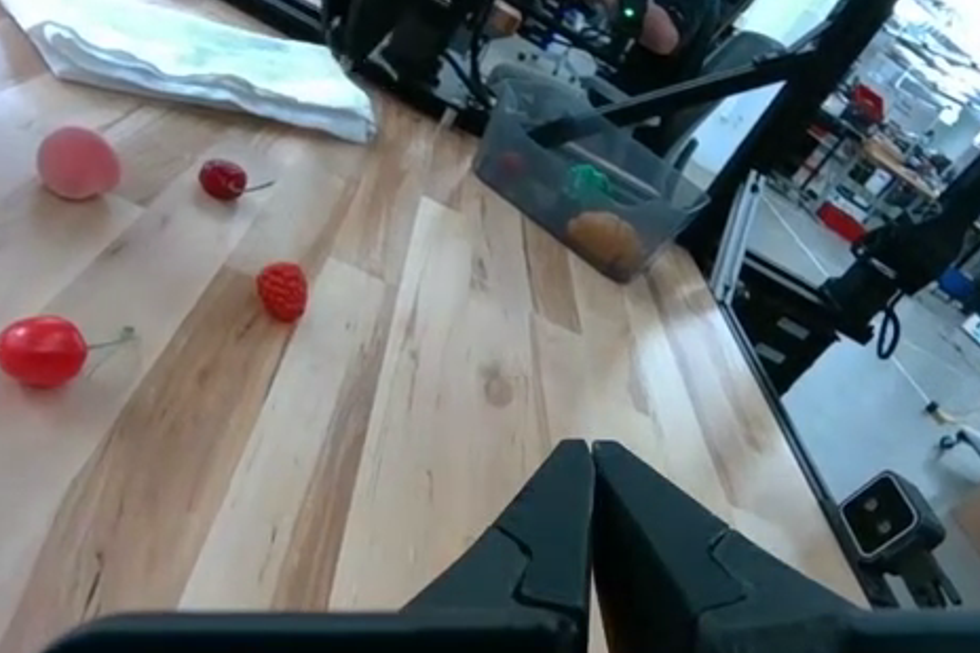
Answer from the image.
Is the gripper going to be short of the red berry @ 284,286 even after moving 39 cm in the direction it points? Nope.
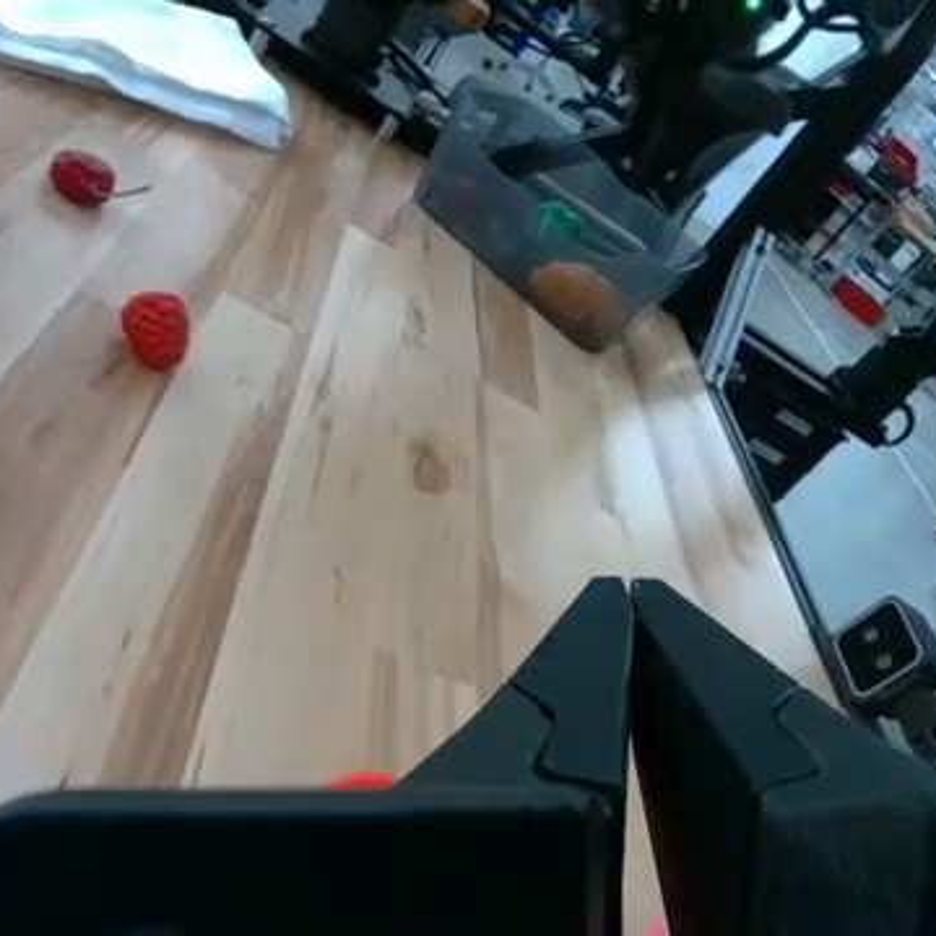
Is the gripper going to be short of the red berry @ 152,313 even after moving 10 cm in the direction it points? Yep.
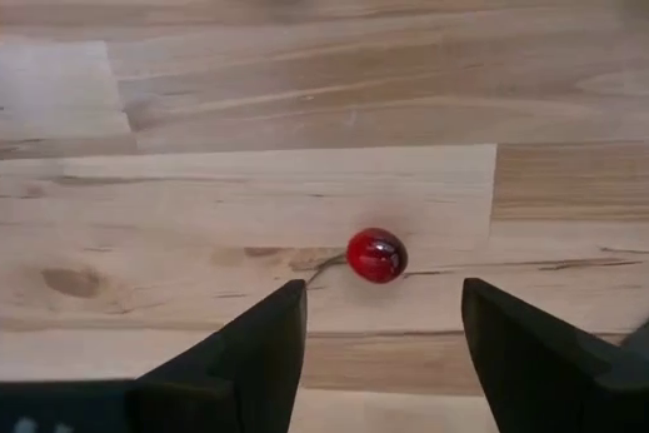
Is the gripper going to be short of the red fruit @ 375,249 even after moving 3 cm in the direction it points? Yep.
